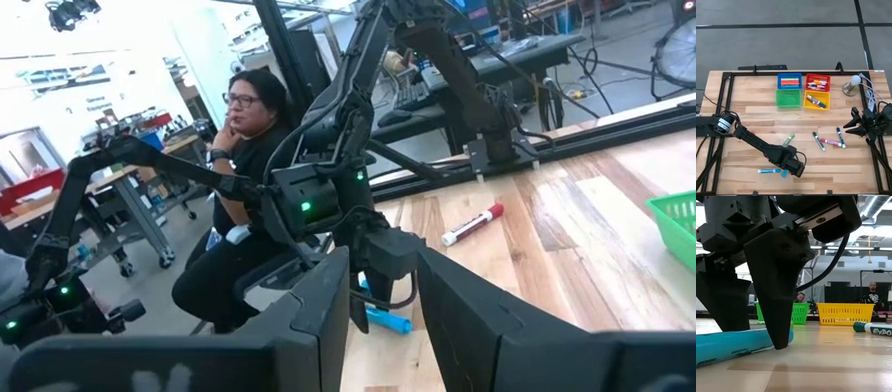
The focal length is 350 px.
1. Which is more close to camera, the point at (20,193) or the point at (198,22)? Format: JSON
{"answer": "point at (20,193)"}
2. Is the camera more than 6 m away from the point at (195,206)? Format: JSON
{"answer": false}
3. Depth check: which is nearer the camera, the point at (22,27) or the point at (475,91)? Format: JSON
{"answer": "point at (475,91)"}
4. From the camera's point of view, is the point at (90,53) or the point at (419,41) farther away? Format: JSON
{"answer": "point at (90,53)"}
